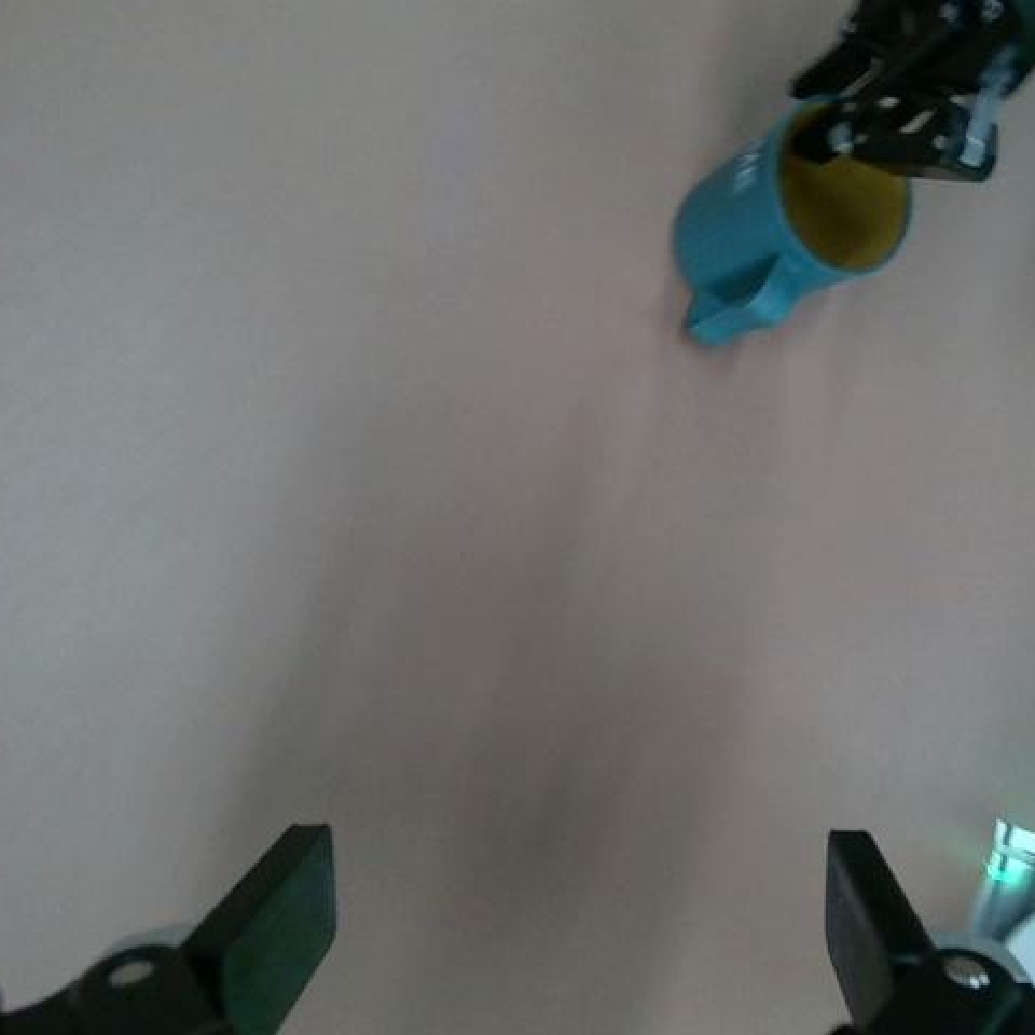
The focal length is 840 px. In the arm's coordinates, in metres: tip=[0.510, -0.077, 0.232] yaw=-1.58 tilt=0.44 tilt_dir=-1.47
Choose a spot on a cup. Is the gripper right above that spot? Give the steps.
Cup: at (770, 227)
Where the gripper would land: (391, 649)
Error right in the image ≈ 0.158 m
Error up in the image ≈ 0.184 m
Image right, in the arm's axes = (cos(yaw), sin(yaw)) = (cos(-1.58), sin(-1.58)) = (-0.009, -1.000)
Image up, in the arm's axes = (-sin(yaw), cos(yaw)) = (1.000, -0.009)
Move = error right × image right + error up × image up = 0.158 × (-0.009, -1.000) + 0.184 × (1.000, -0.009) = (0.183, -0.160) m
New position = tip + move = (0.510, -0.077) + (0.183, -0.160) = (0.693, -0.237) m
Distance to move = √(0.183² + (-0.160)²) = 0.243 m
Lined up (within 0.02 m)? 0.243 ≥ 0.02, so no
